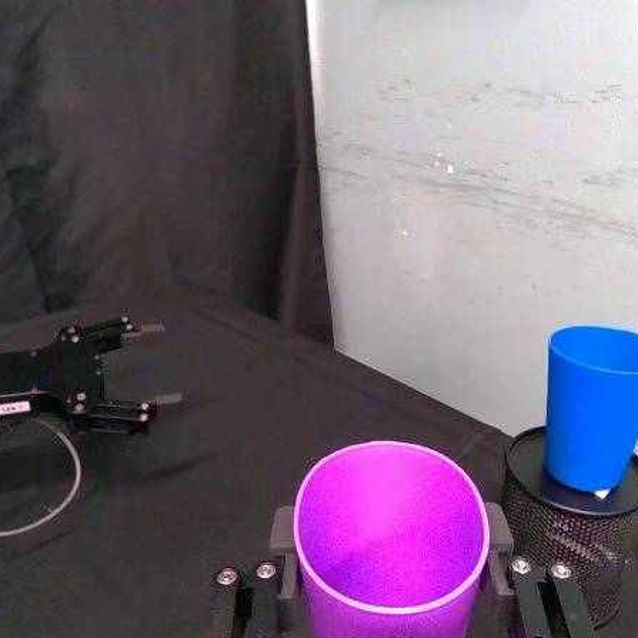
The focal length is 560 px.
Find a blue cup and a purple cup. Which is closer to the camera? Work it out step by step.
Blue cup: at (607, 371), depth ≈ 28.1 cm
Purple cup: at (391, 520), depth ≈ 17.3 cm
Comparison: 17.3 < 28.1
Answer: purple cup
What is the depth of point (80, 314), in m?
0.800
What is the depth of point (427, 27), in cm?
78.4
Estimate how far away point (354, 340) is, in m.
1.125
